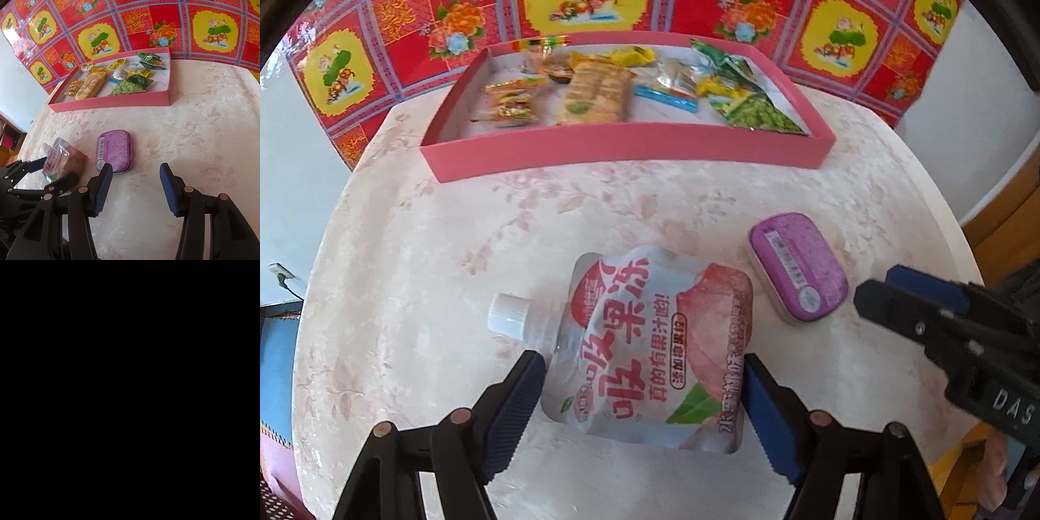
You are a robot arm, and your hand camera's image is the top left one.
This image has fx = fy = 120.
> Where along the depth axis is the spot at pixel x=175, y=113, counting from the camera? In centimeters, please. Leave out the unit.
17.2
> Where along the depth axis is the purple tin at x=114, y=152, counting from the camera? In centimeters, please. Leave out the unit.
14.8
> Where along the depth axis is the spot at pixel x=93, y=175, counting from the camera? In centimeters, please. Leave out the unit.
15.8
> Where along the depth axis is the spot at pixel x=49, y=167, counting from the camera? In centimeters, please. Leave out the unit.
15.3
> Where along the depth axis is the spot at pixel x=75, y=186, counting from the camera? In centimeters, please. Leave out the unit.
15.5
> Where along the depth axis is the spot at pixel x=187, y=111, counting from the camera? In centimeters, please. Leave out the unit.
16.8
